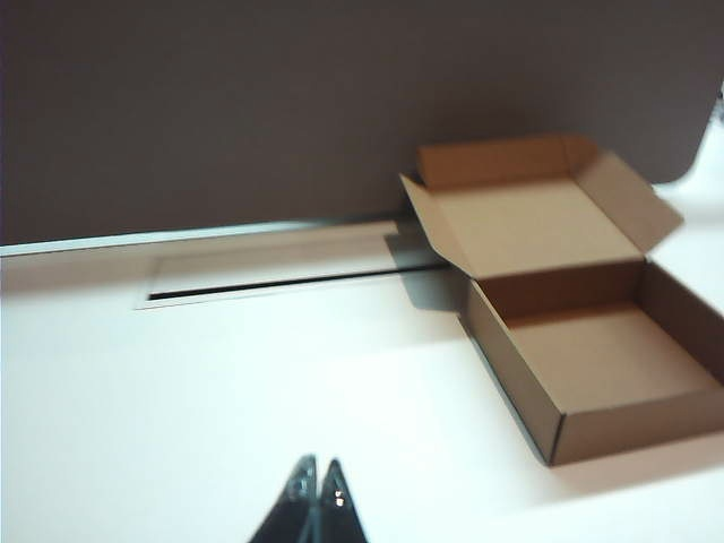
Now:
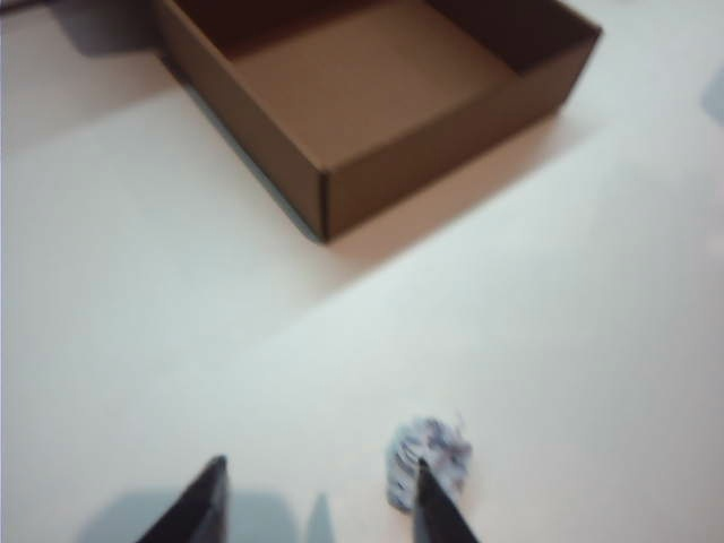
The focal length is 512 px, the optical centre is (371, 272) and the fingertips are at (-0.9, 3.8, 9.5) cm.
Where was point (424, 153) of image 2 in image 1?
[635, 424]
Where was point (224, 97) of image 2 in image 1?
[501, 352]
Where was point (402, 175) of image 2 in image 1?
[616, 436]
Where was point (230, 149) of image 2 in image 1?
[493, 385]
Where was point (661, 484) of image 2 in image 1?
out of view
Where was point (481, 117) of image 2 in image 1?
[683, 409]
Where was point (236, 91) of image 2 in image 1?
[513, 350]
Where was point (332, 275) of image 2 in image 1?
[552, 491]
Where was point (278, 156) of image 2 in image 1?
[530, 397]
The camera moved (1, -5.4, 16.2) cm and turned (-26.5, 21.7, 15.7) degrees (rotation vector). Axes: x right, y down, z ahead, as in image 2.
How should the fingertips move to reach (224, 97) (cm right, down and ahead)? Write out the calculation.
In image 1: (501, 352)
Lens distortion: small
Corrected for the turn = (501, 352) rotated by (26.5, -21.7, -15.7) degrees = (287, 98)
Disparity in x = 287 − 224 = 63 px
Pixels from centre = 287 − 371 = -84 px
Depth = (focal length × move right − pixels from centre × move ahead) ÷ disparity = (512 × 1 − (-84) × 16.2) ÷ 63 = (512 − (-1360.8)) ÷ 63 = 1872.8 ÷ 63 = 29.7 cm
Right of the camera = (x − centre x) × depth ÷ focal length = (224 − 371) × 29.7 ÷ 512 = -8.5 cm
Down from the camera = (y − centre y) × depth ÷ focal length = (97 − 272) × 29.7 ÷ 512 = -10.2 cm
From the fingertips = (right, down, depth) − fingertips = (-8.5, -10.2, 29.7) − (-0.9, 3.8, 9.5) = (-7.6, -14.0, 20.2) cm
Would the fingertips close on that exact spot? no
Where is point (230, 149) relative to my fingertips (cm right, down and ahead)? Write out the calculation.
In image 1: (493, 385)
Lens distortion: small
Corrected for the turn = (493, 385) rotated by (26.5, -21.7, -15.7) degrees = (288, 134)
Disparity in x = 288 − 230 = 58 px
Pixels from centre = 288 − 371 = -83 px
Depth = (focal length × move right − pixels from centre × move ahead) ÷ disparity = (512 × 1 − (-83) × 16.2) ÷ 58 = (512 − (-1344.6)) ÷ 58 = 1856.6 ÷ 58 = 32.0 cm
Right of the camera = (x − centre x) × depth ÷ focal length = (230 − 371) × 32.0 ÷ 512 = -8.8 cm
Down from the camera = (y − centre y) × depth ÷ focal length = (149 − 272) × 32.0 ÷ 512 = -7.7 cm
From the fingertips = (right, down, depth) − fingertips = (-8.8, -7.7, 32.0) − (-0.9, 3.8, 9.5) = (-7.9, -11.5, 22.5) cm
Would the fingertips close on that exact spot? no
